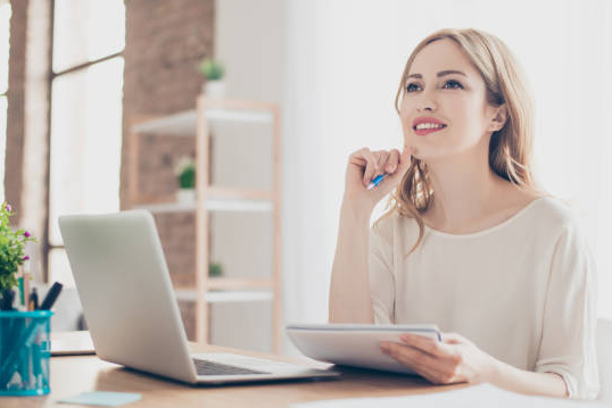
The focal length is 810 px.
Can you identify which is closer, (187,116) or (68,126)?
(187,116)

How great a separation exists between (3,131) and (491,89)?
20.8 ft

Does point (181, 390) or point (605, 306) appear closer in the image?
point (181, 390)

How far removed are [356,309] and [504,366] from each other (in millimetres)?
515

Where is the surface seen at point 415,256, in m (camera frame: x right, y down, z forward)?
(0.24, 0.11, 1.75)

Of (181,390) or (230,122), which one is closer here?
(181,390)

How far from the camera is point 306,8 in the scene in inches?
144

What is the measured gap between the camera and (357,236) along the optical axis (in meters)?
1.69

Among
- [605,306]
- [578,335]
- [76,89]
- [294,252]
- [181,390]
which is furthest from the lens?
[76,89]

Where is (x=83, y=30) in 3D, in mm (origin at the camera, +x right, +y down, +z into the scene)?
(-1775, -1389, 6486)

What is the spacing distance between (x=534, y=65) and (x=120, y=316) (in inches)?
74.0

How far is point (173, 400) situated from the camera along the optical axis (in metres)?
0.94

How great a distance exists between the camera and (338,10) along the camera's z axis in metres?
3.50

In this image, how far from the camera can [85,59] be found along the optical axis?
250 inches

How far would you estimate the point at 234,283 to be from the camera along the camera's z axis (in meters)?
3.72

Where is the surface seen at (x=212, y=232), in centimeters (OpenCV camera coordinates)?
(-52, 16, 449)

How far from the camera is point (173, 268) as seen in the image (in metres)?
4.88

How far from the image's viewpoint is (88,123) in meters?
6.33

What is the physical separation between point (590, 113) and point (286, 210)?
66.5 inches

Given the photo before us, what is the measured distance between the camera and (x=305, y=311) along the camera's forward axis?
3606 mm

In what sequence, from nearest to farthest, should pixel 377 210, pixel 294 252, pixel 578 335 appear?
1. pixel 578 335
2. pixel 377 210
3. pixel 294 252

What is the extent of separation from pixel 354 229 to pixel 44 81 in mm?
5593

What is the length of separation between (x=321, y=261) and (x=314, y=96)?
732mm
